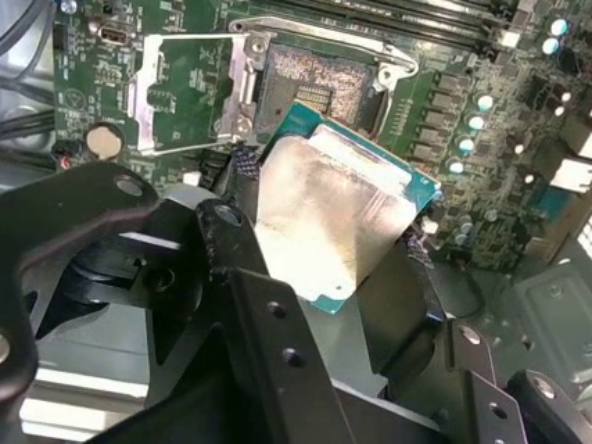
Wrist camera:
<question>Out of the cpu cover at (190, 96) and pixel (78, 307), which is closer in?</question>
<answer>pixel (78, 307)</answer>
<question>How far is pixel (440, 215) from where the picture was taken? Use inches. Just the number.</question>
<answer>13.2</answer>
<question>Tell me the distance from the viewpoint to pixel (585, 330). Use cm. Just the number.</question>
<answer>27.4</answer>
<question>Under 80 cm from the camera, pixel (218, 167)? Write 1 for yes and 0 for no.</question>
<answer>1</answer>
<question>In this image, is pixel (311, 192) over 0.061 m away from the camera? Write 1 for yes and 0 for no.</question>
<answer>1</answer>
